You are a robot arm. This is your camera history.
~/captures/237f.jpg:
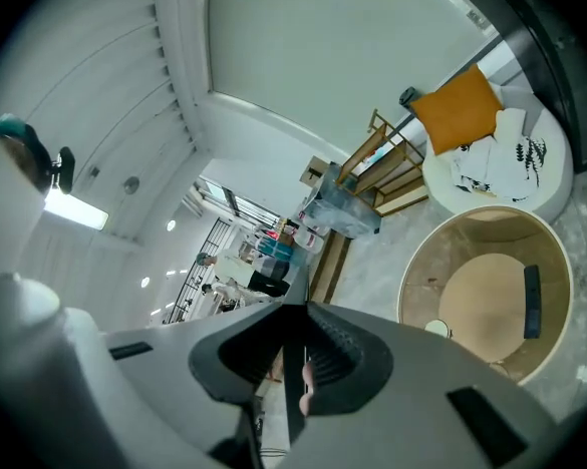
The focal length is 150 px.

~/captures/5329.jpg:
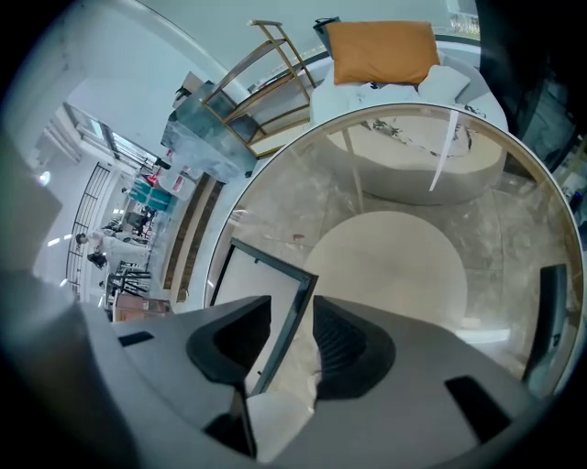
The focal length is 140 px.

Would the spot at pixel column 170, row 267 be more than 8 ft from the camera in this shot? No.
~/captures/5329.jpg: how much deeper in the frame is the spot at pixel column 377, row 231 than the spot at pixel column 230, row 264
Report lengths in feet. 0.5 ft.
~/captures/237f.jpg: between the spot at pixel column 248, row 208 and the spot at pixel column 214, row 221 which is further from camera The spot at pixel column 214, row 221.
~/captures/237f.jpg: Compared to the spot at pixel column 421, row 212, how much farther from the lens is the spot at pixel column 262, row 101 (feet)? 1.0 ft.
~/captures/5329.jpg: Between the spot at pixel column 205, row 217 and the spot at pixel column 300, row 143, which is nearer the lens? The spot at pixel column 300, row 143.
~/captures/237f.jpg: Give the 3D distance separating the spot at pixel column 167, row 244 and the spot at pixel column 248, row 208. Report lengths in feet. 14.7 ft.
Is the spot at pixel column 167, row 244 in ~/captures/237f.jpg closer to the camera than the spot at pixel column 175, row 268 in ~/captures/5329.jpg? No.
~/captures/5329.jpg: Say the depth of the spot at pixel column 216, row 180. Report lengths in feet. 4.6 ft.
